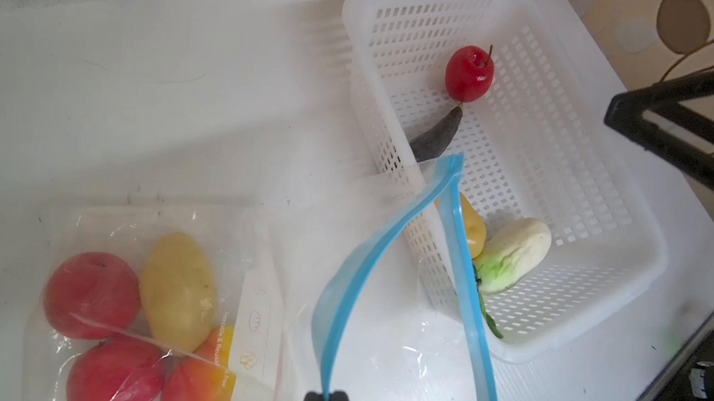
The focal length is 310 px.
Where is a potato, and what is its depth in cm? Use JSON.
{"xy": [178, 291], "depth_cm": 23.9}
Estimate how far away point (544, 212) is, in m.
0.400
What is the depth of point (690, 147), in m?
0.147
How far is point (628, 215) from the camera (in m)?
0.333
